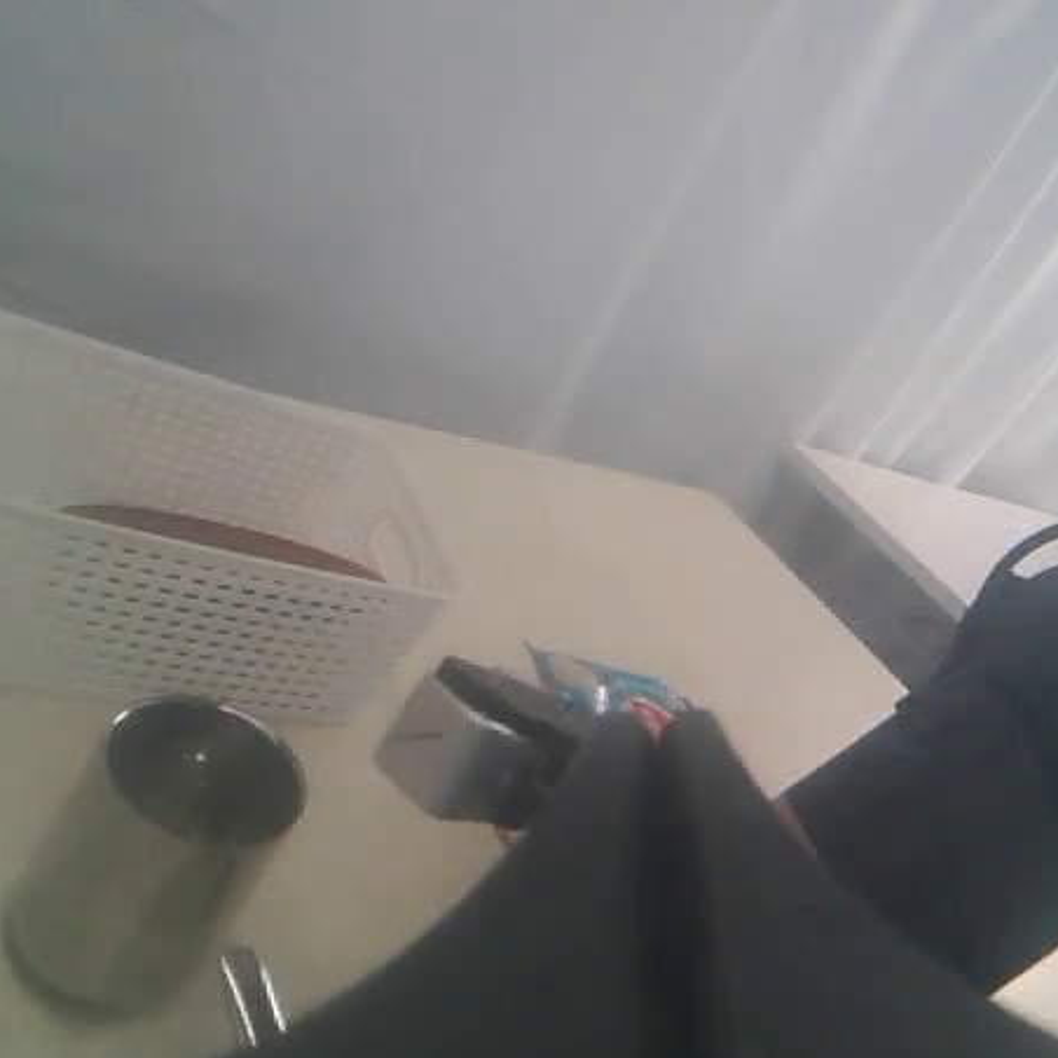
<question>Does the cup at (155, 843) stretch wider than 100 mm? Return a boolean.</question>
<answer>false</answer>
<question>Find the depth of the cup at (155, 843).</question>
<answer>It's about 33.5 cm away.</answer>
